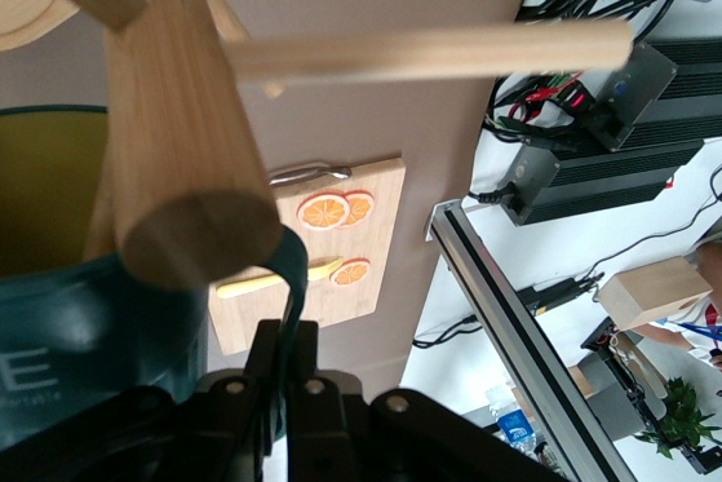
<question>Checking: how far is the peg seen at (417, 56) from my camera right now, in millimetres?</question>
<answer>About 96 mm from the camera.</answer>
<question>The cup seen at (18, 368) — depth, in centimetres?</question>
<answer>I'd estimate 9.8 cm.</answer>
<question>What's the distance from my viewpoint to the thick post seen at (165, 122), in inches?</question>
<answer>That's 3.1 in.</answer>
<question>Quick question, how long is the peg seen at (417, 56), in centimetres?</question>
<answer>Maybe 7.5 cm.</answer>
